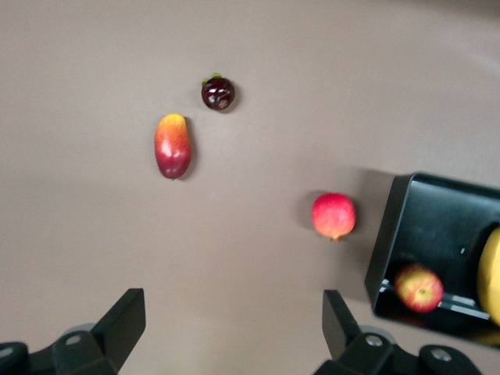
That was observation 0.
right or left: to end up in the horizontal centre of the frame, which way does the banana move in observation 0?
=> left
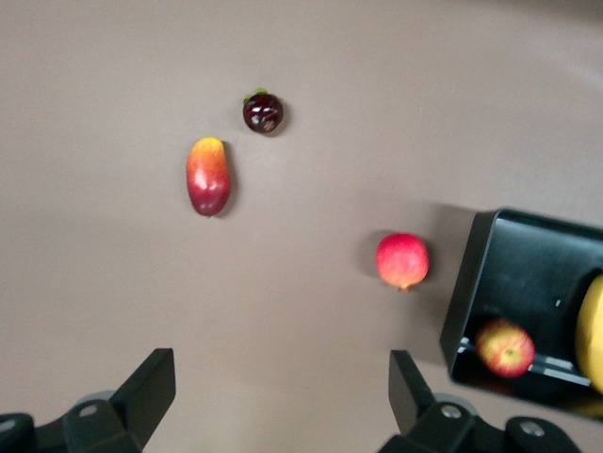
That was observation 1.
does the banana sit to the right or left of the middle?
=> right
